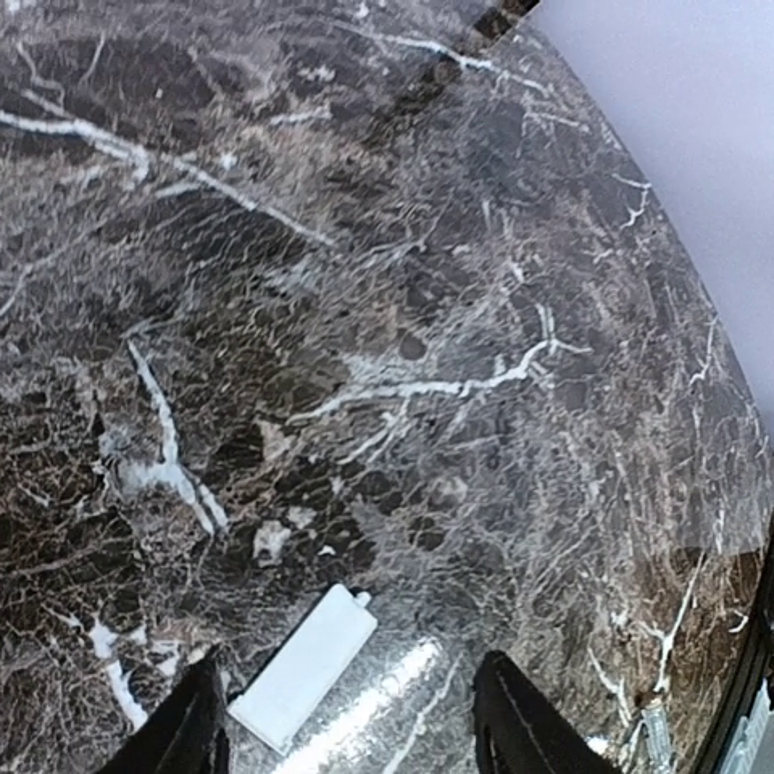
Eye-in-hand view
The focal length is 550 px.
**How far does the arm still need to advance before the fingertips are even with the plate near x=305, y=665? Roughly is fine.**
0.06 m

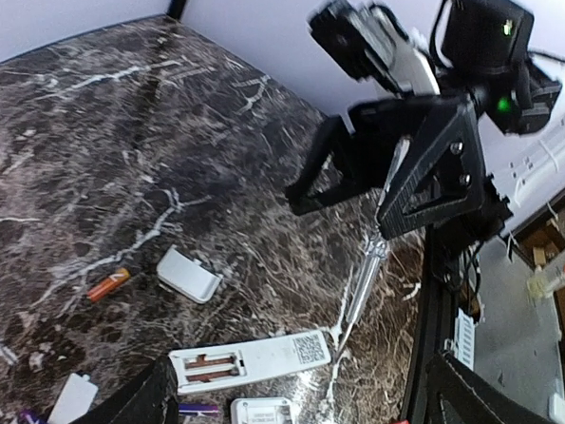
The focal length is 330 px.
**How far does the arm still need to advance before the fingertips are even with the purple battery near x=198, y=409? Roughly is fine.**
0.07 m

